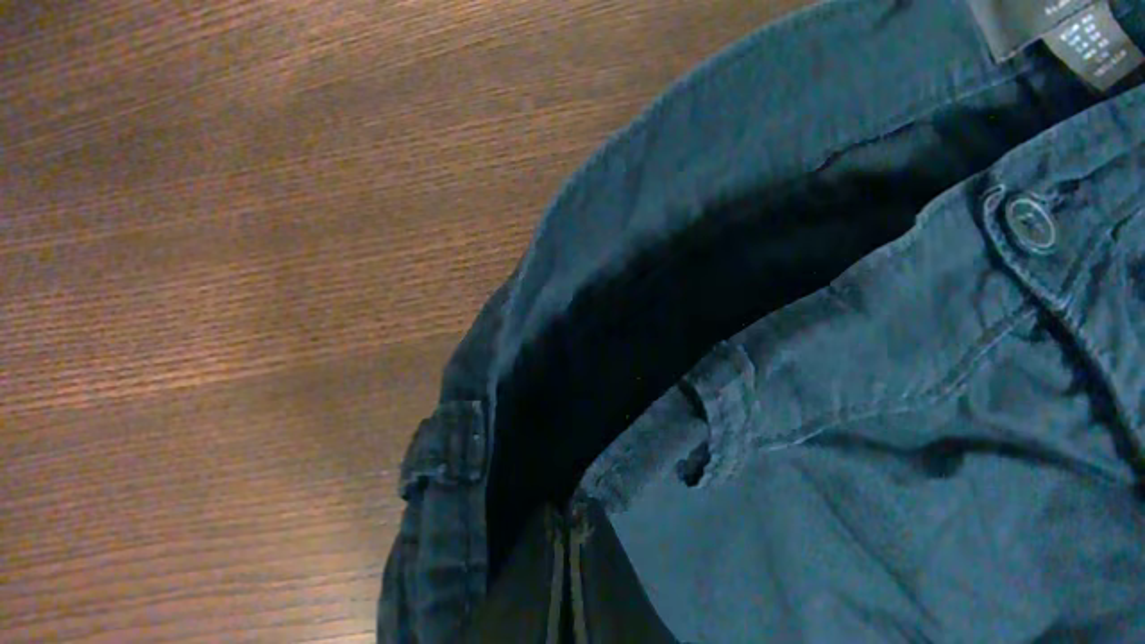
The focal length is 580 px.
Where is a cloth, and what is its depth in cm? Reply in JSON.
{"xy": [800, 355], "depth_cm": 16.3}
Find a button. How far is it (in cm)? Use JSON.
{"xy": [1031, 224], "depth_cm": 16.6}
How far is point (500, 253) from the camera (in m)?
0.189
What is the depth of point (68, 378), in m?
0.205
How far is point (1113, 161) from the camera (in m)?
0.166
